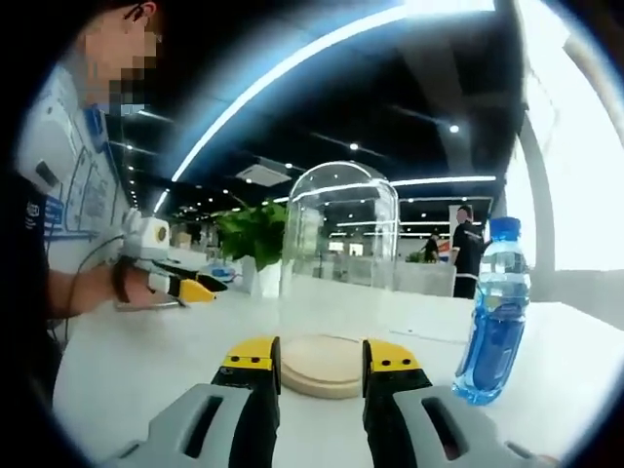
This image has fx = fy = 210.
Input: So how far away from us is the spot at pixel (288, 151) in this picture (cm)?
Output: 341.8
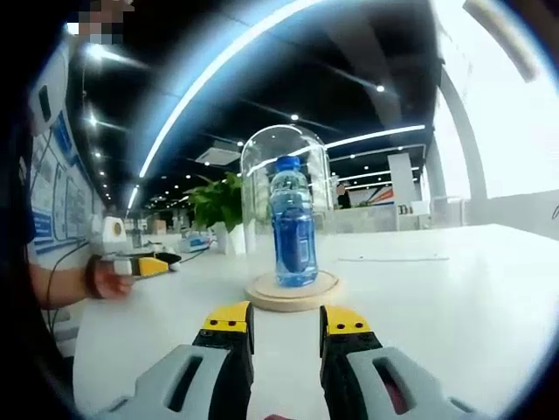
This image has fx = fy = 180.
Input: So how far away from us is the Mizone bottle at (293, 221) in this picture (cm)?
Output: 27.2
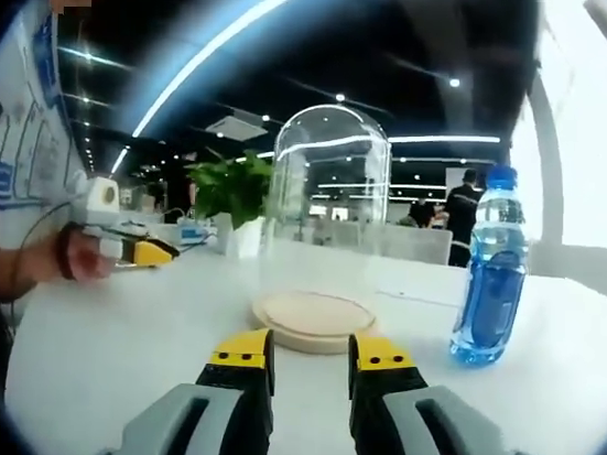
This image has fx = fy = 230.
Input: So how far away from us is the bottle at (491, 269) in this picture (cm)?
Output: 16.1
